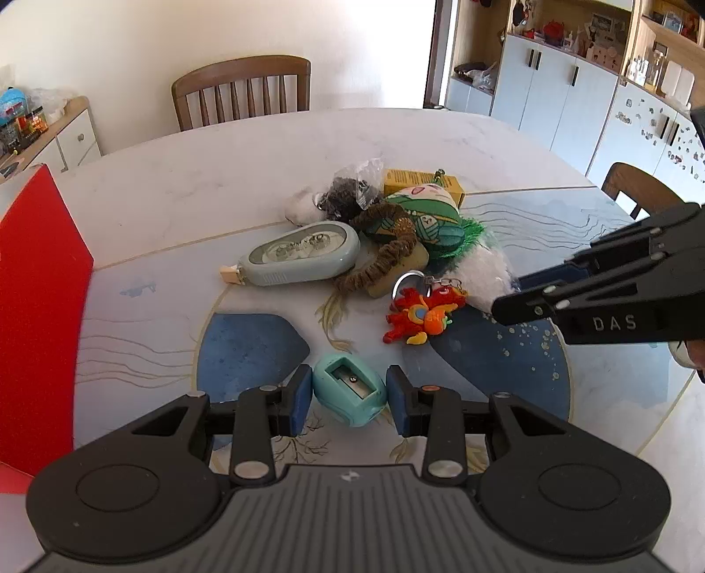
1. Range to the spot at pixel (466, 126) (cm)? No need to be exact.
Approx. 49 centimeters
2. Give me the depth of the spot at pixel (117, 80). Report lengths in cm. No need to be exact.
Approx. 72 centimeters
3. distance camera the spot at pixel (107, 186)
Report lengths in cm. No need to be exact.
Approx. 34 centimeters
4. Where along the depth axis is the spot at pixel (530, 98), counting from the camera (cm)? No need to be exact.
Approx. 181 centimeters
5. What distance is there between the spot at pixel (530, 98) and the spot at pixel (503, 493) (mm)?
Approx. 2609 millimeters
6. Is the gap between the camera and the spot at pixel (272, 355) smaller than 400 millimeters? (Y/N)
Y
